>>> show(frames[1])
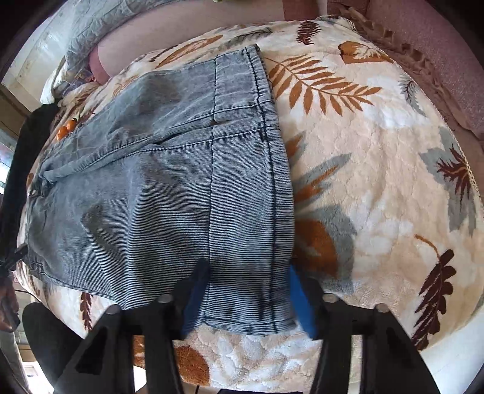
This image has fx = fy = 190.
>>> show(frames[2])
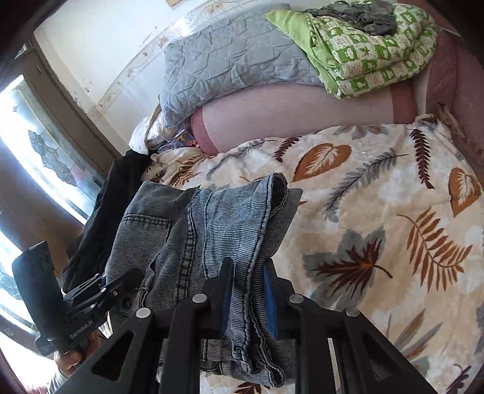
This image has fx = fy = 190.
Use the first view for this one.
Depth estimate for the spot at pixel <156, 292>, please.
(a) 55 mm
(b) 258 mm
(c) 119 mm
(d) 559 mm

(c)

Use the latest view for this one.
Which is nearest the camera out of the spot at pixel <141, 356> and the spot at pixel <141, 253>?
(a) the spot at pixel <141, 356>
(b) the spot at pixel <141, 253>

(a)

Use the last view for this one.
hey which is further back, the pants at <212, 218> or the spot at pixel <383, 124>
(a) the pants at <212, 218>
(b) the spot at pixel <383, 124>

(b)

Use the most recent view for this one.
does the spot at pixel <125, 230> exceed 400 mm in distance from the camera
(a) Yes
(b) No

(b)

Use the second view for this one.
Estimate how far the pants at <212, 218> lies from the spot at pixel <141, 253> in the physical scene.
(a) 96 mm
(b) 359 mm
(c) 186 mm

(a)

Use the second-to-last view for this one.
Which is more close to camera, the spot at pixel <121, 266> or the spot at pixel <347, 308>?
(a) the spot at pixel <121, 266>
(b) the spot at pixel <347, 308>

(b)

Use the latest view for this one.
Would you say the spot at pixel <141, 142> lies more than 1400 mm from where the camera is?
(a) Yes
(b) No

(b)

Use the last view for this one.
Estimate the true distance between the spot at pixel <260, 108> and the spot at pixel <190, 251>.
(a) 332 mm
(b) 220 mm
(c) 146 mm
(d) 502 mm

(d)

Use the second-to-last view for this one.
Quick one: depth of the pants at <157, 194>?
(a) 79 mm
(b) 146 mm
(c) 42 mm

(b)

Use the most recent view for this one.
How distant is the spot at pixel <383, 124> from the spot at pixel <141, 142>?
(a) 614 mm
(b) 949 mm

(b)

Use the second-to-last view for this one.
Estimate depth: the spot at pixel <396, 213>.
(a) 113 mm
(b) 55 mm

(a)

